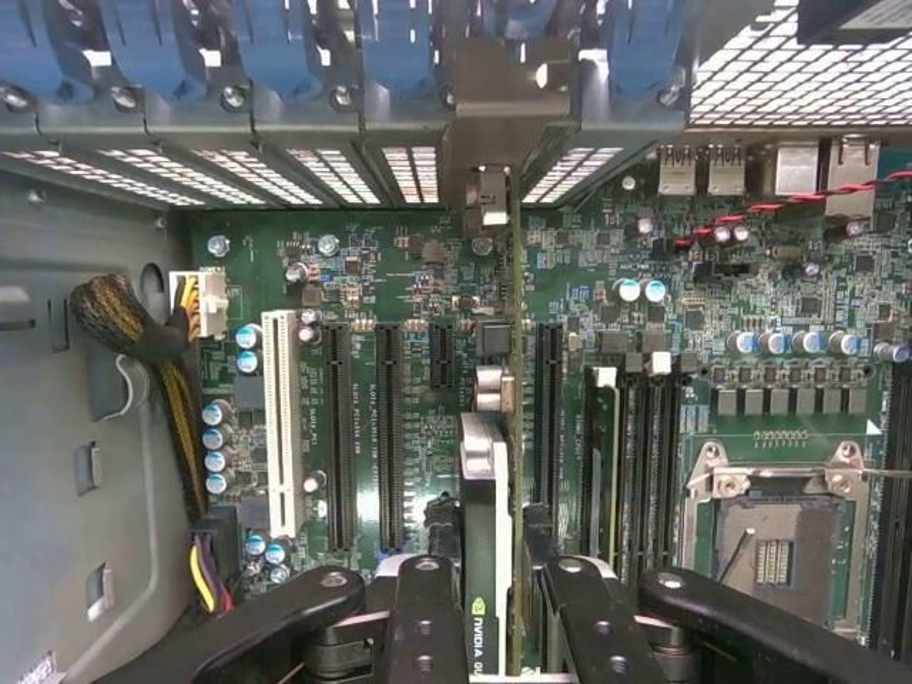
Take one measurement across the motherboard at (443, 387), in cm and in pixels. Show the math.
Physical size ≈ 27.5 cm
Endpoints: (201, 372), (888, 417)
Size in pixels = √((888 - 201)² + (417 - 372)²) = 688 px
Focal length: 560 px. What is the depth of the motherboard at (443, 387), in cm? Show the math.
Depth = focal length · physical size / size in pixels = 560 · 27.5 / 688 = 22.4 cm
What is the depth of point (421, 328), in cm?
21.8
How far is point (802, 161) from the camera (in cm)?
18.6
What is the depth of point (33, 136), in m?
0.11
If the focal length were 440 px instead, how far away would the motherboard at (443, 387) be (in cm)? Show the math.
Depth = focal length · physical size / size in pixels = 440 · 27.5 / 688 = 17.6 cm
